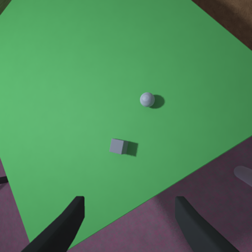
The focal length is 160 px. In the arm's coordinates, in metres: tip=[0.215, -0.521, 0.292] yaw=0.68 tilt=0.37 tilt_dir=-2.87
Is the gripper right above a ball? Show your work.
Ball: pixel (147, 99)
Where the gripper would land: (167, 165)
Offset right in the image: about -0.042 m
Offset up in the image: about 0.169 m
Image right, in the arm's axes = (cos(yaw), sin(yaw)) = (cos(0.68), sin(0.68)) = (0.778, 0.629)
Image up, in the arm's axes = (-sin(yaw), cos(yaw)) = (-0.629, 0.778)
Move = offset right * image right + offset up * image up = -0.042 * (0.778, 0.629) + 0.169 * (-0.629, 0.778) = (-0.139, 0.105) m
Target = tip + move = (0.215, -0.521) + (-0.139, 0.105) = (0.076, -0.416) m
Distance to move = sqrt((-0.139)^2 + 0.105^2) = 0.174 m
Lined up (within 0.02 m)? 0.174 >= 0.02, so no
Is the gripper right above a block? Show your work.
Block: pixel (118, 146)
Where the gripper would land: (167, 165)
Offset right in the image: about -0.122 m
Offset up in the image: about 0.048 m
Image right, in the arm's axes = (cos(yaw), sin(yaw)) = (cos(0.68), sin(0.68)) = (0.778, 0.629)
Image up, in the arm's axes = (-sin(yaw), cos(yaw)) = (-0.629, 0.778)
Move = offset right * image right + offset up * image up = -0.122 * (0.778, 0.629) + 0.048 * (-0.629, 0.778) = (-0.125, -0.039) m
Target = tip + move = (0.215, -0.521) + (-0.125, -0.039) = (0.090, -0.560) m
Distance to move = sqrt((-0.125)^2 + (-0.039)^2) = 0.131 m
Lined up (within 0.02 m)? 0.131 >= 0.02, so no
